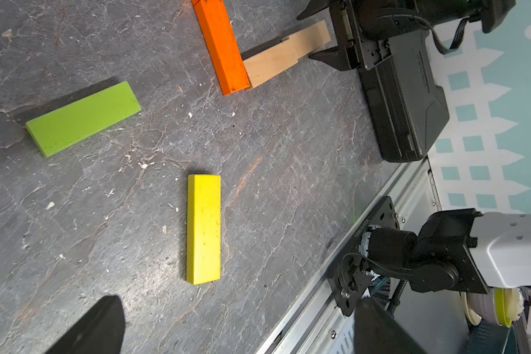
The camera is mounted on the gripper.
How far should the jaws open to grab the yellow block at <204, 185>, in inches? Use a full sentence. Measured across, the yellow block at <204, 185> comes to 1.2 inches.
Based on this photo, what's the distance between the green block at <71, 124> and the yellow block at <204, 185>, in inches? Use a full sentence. The real-world distance between the green block at <71, 124> and the yellow block at <204, 185> is approximately 4.6 inches.
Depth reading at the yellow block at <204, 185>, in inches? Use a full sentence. The distance from the camera to the yellow block at <204, 185> comes out to 10.5 inches.
